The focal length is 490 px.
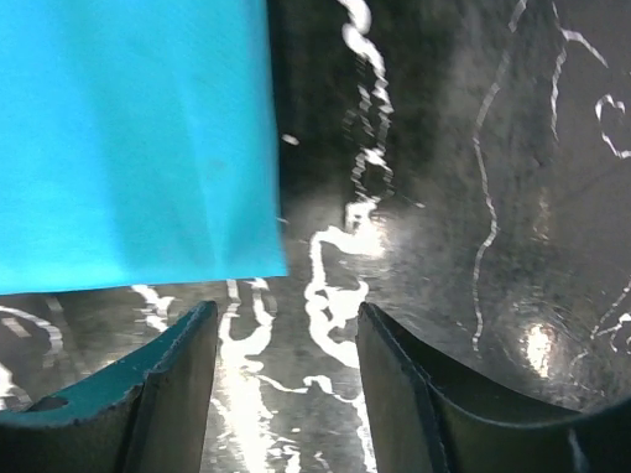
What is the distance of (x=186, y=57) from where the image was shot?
5.21 inches

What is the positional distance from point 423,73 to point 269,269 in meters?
0.080

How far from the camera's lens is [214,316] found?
0.480ft

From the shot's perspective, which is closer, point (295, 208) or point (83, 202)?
point (83, 202)

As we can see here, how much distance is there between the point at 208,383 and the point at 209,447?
123 millimetres

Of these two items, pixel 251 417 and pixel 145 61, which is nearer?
pixel 145 61

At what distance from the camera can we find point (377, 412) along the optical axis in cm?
11.6

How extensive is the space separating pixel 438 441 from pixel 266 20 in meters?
0.122

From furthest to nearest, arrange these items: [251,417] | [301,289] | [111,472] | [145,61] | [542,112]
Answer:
[251,417], [301,289], [542,112], [145,61], [111,472]

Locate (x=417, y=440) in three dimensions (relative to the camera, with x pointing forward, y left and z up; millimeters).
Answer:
(80, -17, -34)

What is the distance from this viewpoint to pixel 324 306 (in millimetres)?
192

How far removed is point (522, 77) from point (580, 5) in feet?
0.075

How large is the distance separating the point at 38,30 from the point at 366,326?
0.119 meters

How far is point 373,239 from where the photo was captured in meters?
0.177

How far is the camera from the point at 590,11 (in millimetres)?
141

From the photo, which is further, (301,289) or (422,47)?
(301,289)

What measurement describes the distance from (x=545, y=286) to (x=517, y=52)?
8.7cm

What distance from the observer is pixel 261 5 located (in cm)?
13.6

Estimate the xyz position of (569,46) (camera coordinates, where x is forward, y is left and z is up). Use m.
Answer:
(0.146, -0.074, 0.055)

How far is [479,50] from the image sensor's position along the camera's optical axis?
0.146 m

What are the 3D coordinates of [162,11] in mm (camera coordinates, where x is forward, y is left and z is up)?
(126, 40, 59)

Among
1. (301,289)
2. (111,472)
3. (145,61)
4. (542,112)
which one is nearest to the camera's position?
(111,472)

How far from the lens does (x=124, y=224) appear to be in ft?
0.500
